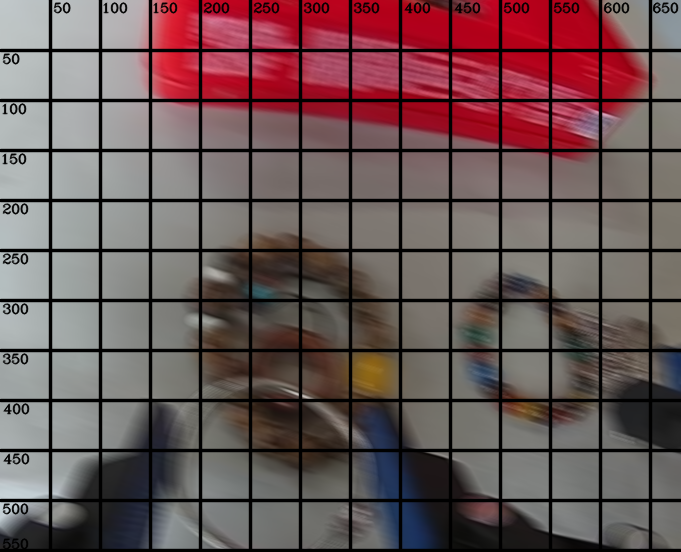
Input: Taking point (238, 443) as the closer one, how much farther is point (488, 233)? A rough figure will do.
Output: 77 mm.
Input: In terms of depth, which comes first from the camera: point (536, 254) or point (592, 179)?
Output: Point (536, 254).
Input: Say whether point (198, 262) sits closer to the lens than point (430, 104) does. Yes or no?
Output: Yes.
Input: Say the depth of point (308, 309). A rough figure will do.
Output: 180 mm.
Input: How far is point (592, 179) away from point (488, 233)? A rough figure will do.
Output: 106 mm.
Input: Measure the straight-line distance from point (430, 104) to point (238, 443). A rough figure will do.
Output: 170 mm.
